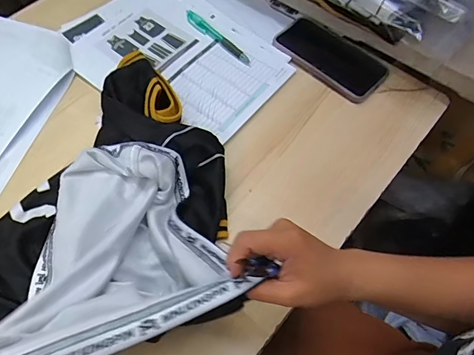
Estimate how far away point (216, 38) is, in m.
0.608
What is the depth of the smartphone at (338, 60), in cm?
60.9
